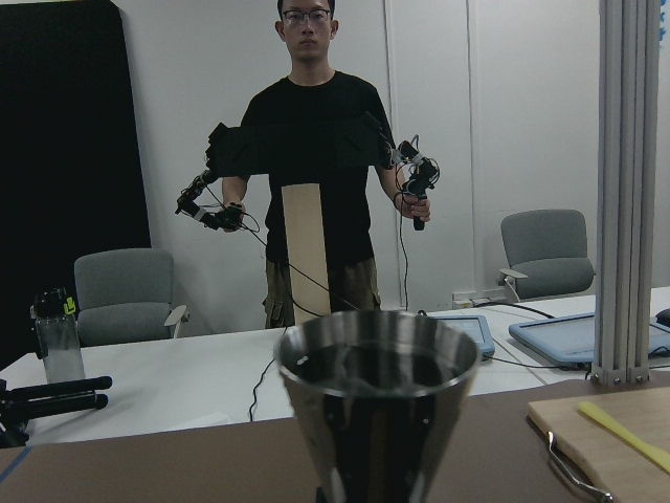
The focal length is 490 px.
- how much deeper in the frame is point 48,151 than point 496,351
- 1.13 m
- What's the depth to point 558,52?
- 2.55 m
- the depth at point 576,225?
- 2.43 m
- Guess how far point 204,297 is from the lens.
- 2.55 m
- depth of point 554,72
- 2.56 m
